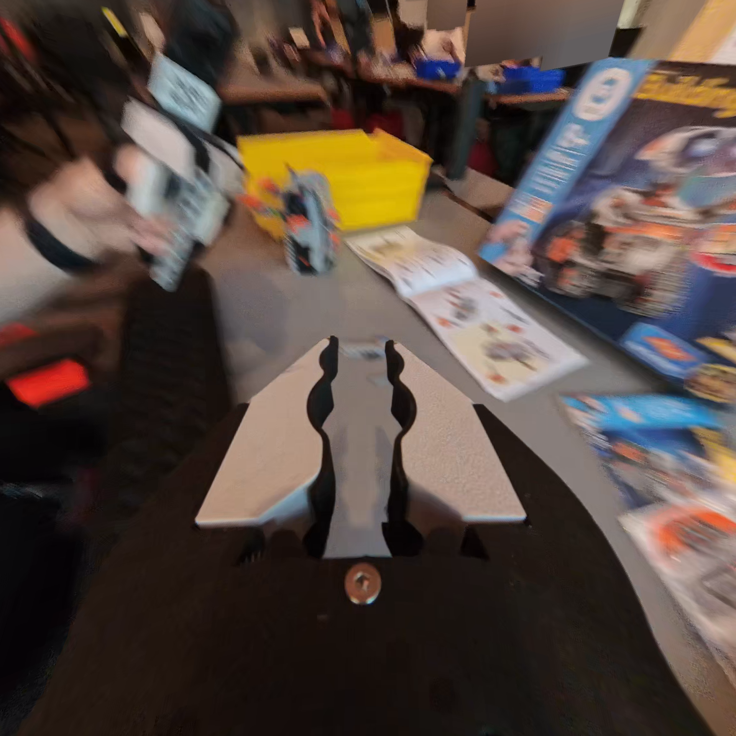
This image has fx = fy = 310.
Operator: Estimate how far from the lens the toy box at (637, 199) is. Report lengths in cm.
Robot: The camera is 30.3 cm from the toy box at (637, 199).
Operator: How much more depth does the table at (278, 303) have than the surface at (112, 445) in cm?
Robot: Just about 16.3 cm.
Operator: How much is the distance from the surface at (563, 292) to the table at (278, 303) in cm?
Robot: Roughly 34.4 cm in a straight line.
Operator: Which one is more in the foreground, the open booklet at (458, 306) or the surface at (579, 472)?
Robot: The closer one is the surface at (579, 472).
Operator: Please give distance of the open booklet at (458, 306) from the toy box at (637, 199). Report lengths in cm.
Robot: Somewhere around 19.4 cm.
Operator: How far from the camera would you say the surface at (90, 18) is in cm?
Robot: Roughly 123.1 cm from the viewpoint.
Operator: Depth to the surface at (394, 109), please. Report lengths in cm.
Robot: Somewhere near 343.9 cm.
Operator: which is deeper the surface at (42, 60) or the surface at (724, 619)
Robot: The more distant is the surface at (42, 60).
